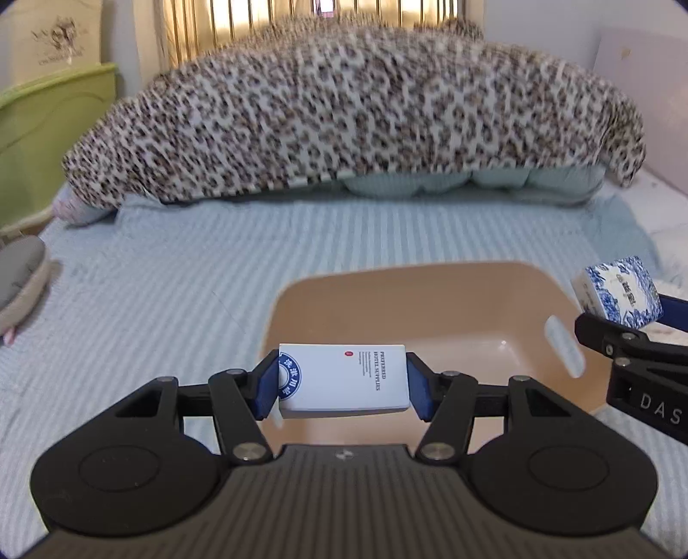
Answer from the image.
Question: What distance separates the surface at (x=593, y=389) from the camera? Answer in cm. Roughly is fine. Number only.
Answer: 21

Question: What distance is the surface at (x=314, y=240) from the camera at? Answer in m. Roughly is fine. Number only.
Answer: 0.56

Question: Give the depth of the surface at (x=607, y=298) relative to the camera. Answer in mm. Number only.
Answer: 131

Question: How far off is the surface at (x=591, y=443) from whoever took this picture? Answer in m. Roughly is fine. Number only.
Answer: 0.05

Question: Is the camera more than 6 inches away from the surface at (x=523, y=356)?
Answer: Yes

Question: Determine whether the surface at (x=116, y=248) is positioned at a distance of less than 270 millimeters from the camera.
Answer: No

